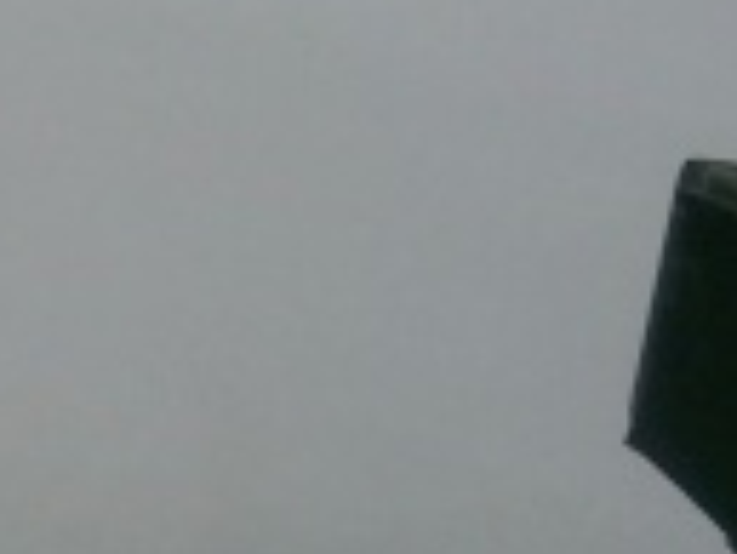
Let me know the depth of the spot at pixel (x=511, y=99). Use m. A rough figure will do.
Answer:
0.30
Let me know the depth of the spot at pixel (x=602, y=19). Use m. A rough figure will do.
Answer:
0.34
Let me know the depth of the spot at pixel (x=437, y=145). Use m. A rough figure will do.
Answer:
0.28
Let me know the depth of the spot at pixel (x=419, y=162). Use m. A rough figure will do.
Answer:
0.28
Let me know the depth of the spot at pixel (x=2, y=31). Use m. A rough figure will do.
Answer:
0.30
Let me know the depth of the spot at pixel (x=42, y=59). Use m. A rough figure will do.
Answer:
0.29
